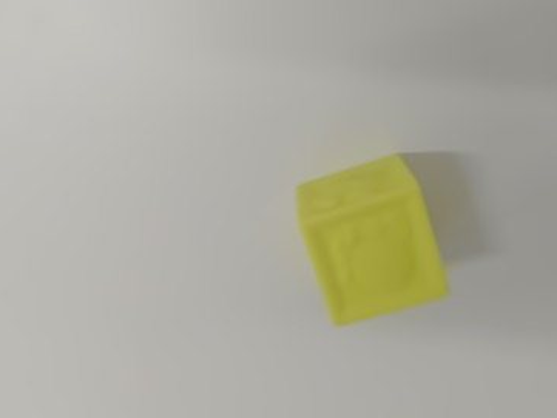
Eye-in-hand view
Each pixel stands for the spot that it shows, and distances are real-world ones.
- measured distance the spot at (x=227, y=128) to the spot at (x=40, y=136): 0.091 meters.
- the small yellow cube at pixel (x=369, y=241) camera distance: 0.342 meters.
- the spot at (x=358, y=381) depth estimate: 0.417 meters.
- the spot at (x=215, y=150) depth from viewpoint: 0.381 meters.
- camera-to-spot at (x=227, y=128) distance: 0.377 meters.
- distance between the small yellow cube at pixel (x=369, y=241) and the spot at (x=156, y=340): 0.137 meters.
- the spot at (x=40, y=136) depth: 0.380 meters.
